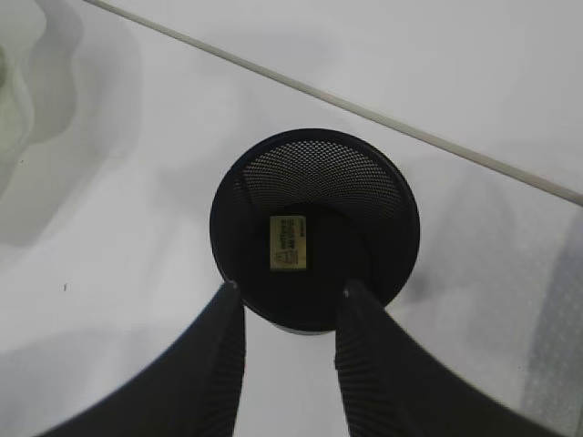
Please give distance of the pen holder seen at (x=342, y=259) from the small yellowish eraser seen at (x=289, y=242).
3.4 cm
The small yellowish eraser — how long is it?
3.3 cm
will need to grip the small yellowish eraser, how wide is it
2.1 cm
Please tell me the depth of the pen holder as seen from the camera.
26.9 cm
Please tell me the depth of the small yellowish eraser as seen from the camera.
26.3 cm
